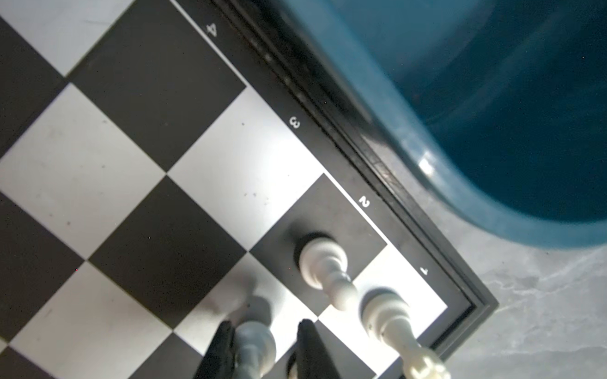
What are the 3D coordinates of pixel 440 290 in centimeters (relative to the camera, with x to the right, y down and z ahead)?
(4.9, 3.4, 12.6)

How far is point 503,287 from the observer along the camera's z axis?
0.16 m

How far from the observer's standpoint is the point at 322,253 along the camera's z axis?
102 millimetres

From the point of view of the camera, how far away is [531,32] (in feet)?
0.41

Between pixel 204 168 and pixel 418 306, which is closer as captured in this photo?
pixel 204 168

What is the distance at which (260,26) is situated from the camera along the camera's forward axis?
0.09 metres

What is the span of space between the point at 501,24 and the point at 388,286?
102mm

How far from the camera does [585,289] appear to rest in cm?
17.3

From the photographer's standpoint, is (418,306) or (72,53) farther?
(418,306)

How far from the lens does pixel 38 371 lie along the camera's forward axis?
0.10 metres

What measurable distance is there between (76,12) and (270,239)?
0.275 feet

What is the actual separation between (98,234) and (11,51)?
0.175ft

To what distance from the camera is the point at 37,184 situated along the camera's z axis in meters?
0.08

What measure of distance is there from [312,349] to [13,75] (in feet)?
0.35

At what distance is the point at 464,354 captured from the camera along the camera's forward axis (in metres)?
0.17

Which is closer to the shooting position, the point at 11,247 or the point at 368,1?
the point at 11,247

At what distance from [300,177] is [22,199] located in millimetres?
83

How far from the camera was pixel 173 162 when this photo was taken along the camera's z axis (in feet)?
0.30

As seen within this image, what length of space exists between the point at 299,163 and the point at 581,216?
0.07 m

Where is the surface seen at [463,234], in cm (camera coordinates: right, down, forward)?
(6.9, 1.7, 14.8)

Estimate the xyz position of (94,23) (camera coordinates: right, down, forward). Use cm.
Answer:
(-5.8, -4.3, 7.6)
